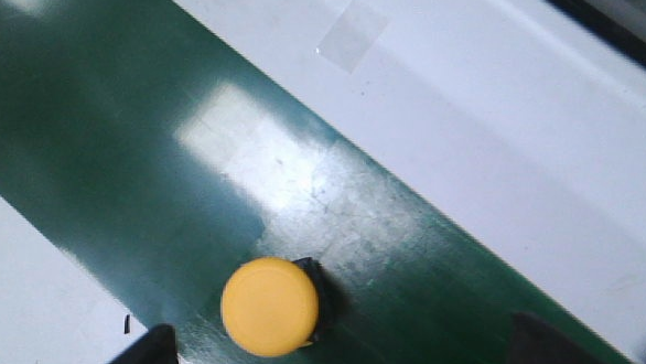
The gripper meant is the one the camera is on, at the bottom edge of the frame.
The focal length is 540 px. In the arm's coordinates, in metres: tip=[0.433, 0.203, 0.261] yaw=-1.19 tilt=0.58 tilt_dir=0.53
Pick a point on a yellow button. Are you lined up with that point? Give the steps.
Yellow button: pixel (270, 298)
Where the gripper would land: (378, 345)
Offset right in the image: about -0.032 m
Offset up in the image: about 0.018 m
Image right, in the arm's axes = (cos(yaw), sin(yaw)) = (cos(-1.19), sin(-1.19)) = (0.372, -0.928)
Image up, in the arm's axes = (-sin(yaw), cos(yaw)) = (0.928, 0.372)
Move = offset right * image right + offset up * image up = -0.032 * (0.372, -0.928) + 0.018 * (0.928, 0.372) = (0.005, 0.036) m
Target = tip + move = (0.433, 0.203) + (0.005, 0.036) = (0.438, 0.239) m
Length of the move = sqrt(0.005^2 + 0.036^2) = 0.036 m
Lined up (within 0.02 m)? 0.036 >= 0.02, so no
